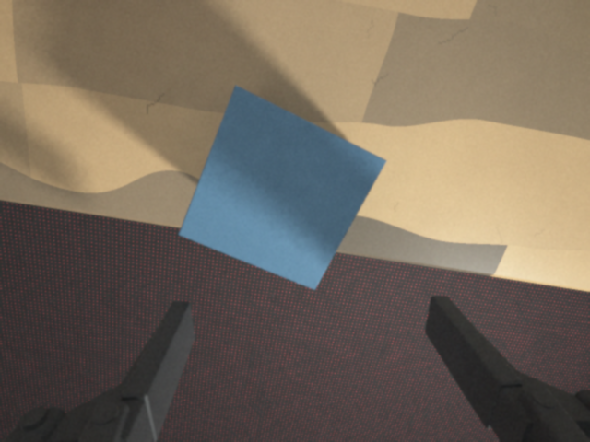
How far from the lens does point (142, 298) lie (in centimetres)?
87.4

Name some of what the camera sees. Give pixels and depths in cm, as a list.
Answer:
- block [278,190]: 8.9 cm

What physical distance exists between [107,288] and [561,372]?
1418mm

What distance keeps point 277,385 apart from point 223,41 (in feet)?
3.452

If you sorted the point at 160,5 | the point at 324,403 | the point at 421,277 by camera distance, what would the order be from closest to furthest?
1. the point at 160,5
2. the point at 421,277
3. the point at 324,403

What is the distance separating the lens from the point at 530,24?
117 millimetres

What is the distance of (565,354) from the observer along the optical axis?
38.52 inches

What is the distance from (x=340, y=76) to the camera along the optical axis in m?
0.122

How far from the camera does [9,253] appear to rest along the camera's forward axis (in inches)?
32.31

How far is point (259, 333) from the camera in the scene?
36.33 inches

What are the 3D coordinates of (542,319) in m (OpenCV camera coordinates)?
(0.742, 0.294, 0.932)

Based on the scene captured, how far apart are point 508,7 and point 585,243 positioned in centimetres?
11.2

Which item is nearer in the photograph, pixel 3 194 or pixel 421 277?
pixel 3 194

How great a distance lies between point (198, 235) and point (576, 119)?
0.515 ft

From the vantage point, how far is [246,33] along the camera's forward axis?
11.6 cm

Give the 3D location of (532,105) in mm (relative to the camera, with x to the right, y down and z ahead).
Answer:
(97, -47, 127)

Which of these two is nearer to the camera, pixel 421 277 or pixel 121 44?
pixel 121 44

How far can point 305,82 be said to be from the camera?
12.2 centimetres
